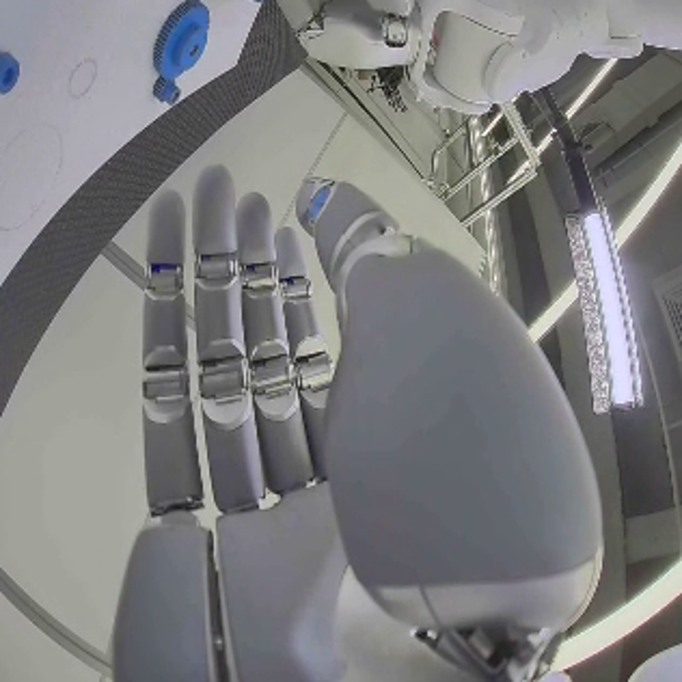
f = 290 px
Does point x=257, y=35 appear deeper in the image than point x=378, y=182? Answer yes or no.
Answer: No
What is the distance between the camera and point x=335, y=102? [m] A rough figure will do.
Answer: 1.3 meters
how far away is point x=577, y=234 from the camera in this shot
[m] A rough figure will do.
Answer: 0.5 meters
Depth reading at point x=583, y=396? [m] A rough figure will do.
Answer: 2.0 meters
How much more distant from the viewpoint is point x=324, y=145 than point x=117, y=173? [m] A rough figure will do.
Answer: 1.1 meters
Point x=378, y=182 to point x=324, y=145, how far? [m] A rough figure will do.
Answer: 0.3 meters
